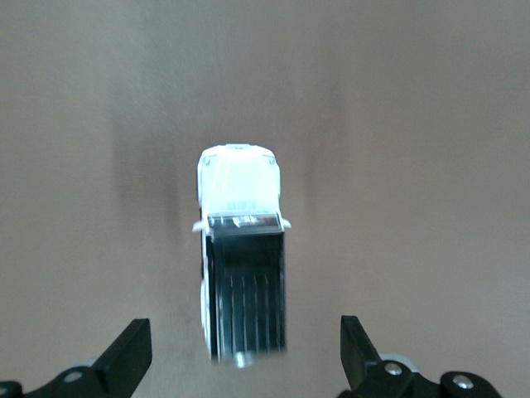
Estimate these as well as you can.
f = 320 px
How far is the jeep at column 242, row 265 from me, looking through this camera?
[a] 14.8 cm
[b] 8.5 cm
[a]
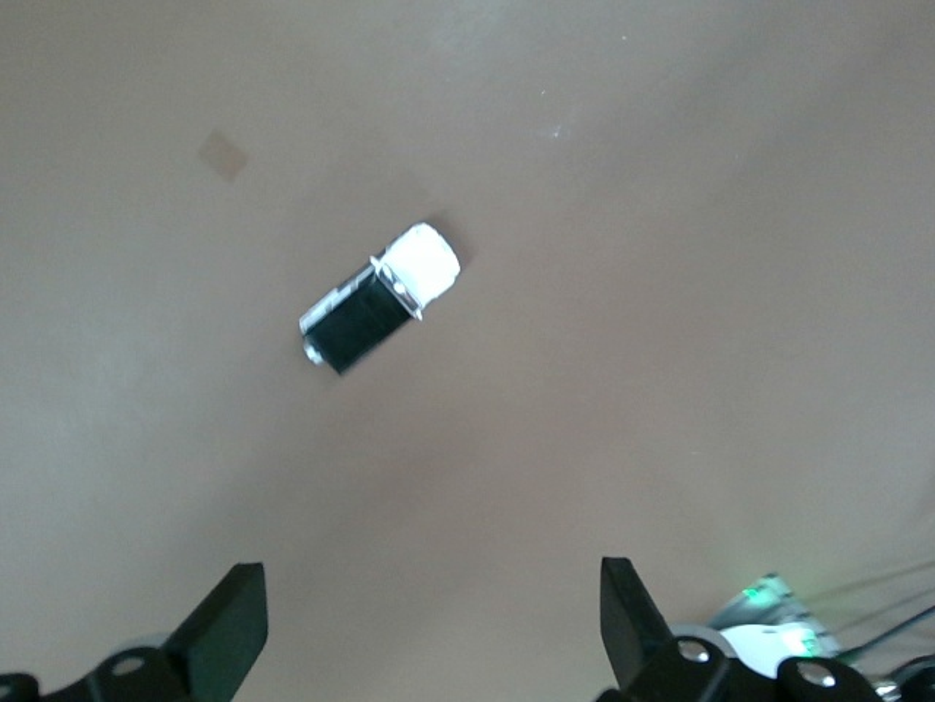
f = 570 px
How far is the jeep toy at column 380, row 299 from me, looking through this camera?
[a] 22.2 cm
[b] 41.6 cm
[b]
